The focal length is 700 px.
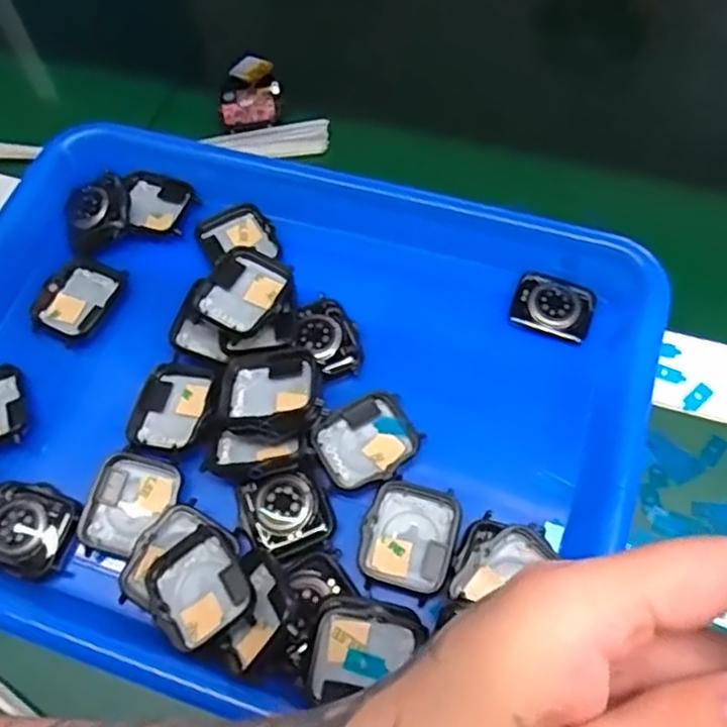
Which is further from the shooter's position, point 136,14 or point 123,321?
point 136,14

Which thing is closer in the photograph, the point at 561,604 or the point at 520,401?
the point at 561,604

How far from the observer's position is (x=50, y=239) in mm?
382

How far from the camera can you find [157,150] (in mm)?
387

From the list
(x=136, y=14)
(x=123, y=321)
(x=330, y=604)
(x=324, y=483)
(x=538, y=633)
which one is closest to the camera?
(x=538, y=633)

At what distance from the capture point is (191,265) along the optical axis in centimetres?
37.1

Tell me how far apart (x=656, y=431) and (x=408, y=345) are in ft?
0.410

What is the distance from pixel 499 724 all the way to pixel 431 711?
0.61 inches

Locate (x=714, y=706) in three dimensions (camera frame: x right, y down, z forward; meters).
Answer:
(0.081, 0.079, 0.161)

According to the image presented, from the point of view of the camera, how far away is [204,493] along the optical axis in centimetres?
30.6

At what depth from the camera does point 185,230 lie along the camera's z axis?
1.221 ft

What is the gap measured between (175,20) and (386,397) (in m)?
0.947

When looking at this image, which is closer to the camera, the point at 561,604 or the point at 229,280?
the point at 561,604

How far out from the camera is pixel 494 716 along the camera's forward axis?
151mm

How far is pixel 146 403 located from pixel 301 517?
9.5 centimetres

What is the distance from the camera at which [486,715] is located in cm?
15.1

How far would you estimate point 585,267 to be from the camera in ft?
1.133

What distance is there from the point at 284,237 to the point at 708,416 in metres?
0.225

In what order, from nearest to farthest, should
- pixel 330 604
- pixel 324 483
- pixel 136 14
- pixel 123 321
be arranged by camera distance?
pixel 330 604
pixel 324 483
pixel 123 321
pixel 136 14

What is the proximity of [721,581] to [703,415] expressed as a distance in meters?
0.177

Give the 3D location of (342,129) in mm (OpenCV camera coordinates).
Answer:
(-64, -720, 2149)

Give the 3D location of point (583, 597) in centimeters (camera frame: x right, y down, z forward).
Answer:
(5.0, 5.3, 15.9)

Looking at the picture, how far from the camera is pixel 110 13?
938mm
